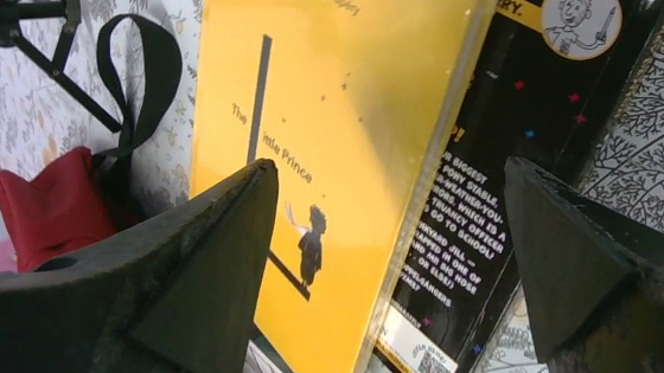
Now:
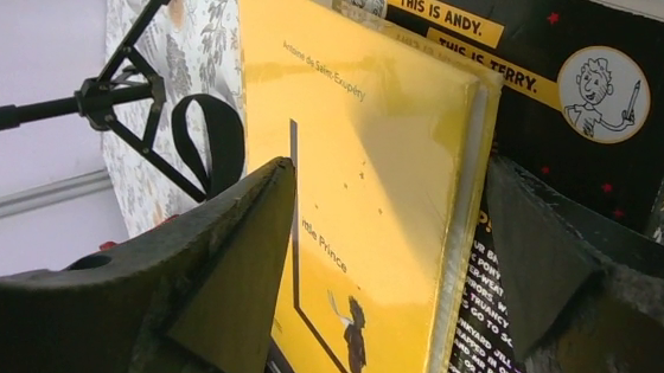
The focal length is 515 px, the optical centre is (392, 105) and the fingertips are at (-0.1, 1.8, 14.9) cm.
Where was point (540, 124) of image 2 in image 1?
[519, 44]
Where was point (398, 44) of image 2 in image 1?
out of view
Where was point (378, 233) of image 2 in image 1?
[353, 142]
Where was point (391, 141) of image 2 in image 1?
[381, 54]
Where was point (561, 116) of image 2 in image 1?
[540, 37]
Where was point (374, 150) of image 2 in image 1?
[361, 63]
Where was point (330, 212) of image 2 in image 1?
[299, 125]
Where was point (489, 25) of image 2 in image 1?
out of view
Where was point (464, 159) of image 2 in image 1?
[454, 72]
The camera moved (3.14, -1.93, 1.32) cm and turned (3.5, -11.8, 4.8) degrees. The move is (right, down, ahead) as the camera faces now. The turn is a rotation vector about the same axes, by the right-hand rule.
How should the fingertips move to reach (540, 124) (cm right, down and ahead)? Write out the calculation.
In image 1: (519, 44)
Lens distortion: small
With the camera's turn undone = (519, 44) rotated by (-3.5, 11.8, -4.8) degrees = (633, 57)
Disparity in x = 633 - 540 = 93 px
Pixels from centre = 633 - 392 = 241 px
Depth = (focal length × move right - pixels from centre × move ahead) / disparity = (515 × 3.14 - 241 × 1.32) / 93 = (1617.1 - 318.12) / 93 = 1298.98 / 93 = 14.0 cm
Right of the camera = (x - centre x) × depth / focal length = (540 - 392) × 14.0 / 515 = 4.0 cm
Down from the camera = (y - centre y) × depth / focal length = (124 - 105) × 14.0 / 515 = 0.5 cm
From the fingertips = (right, down, depth) - fingertips = (4.0, 0.5, 14.0) - (-0.1, 1.8, 14.9) = (4.1, -1.3, -0.9) cm
If I closed now, would that point be between the fingertips? maybe
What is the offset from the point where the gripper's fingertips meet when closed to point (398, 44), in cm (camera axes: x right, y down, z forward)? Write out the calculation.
In image 1: out of view, so can't triangulate
Estimated depth ≈ 14.7 cm
Right of the camera = (x - centre x) × depth / focal length = (398 - 392) × 14.7 / 515 = 0.2 cm
Down from the camera = (y - centre y) × depth / focal length = (44 - 105) × 14.7 / 515 = -1.7 cm
From the fingertips = (right, down, depth) - fingertips = (0.2, -1.7, 14.7) - (-0.1, 1.8, 14.9) = (0.3, -3.5, -0.2) cm
If I closed now, would that point be between the fingertips? no
